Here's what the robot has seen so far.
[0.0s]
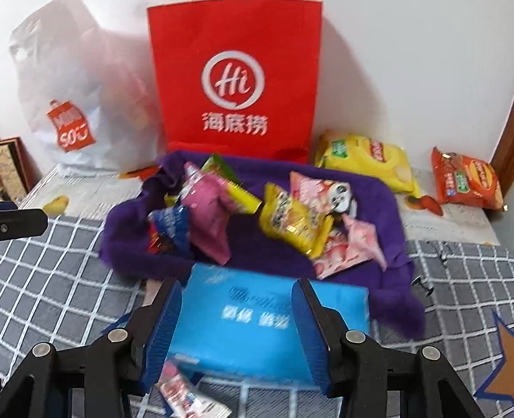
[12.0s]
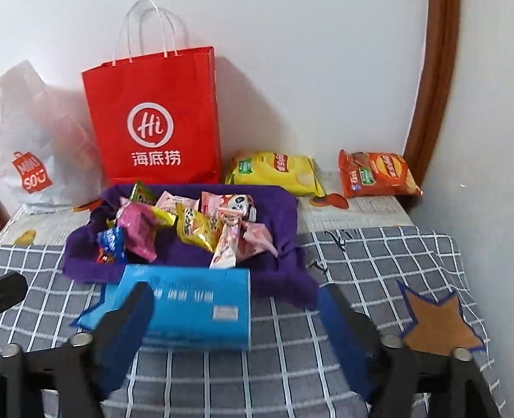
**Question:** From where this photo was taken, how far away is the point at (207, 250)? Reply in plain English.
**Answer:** That's 0.364 metres.

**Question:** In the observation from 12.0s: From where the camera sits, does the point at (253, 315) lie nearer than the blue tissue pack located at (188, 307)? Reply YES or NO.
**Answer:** NO.

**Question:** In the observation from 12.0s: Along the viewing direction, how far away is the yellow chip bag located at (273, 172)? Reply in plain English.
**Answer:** Approximately 0.514 metres.

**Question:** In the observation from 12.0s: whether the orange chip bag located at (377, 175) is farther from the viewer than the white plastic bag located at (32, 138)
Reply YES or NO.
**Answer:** YES.

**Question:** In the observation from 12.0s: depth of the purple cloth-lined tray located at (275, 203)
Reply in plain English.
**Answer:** The camera is 0.467 metres from the purple cloth-lined tray located at (275, 203).

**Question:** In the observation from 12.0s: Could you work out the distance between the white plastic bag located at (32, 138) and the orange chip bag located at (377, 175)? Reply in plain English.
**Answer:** The distance is about 0.687 metres.

